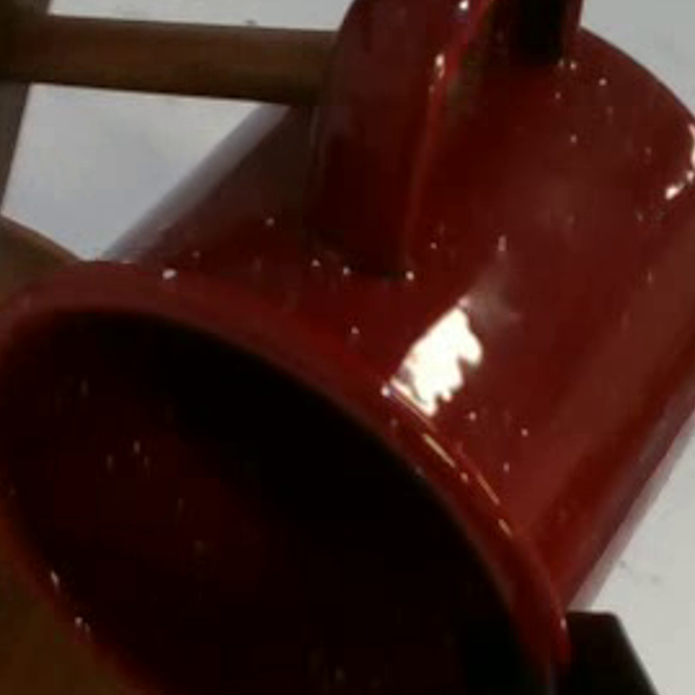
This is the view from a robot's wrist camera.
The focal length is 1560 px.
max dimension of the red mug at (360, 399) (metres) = 0.108
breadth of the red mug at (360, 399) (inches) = 2.6
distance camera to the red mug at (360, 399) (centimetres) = 15.9
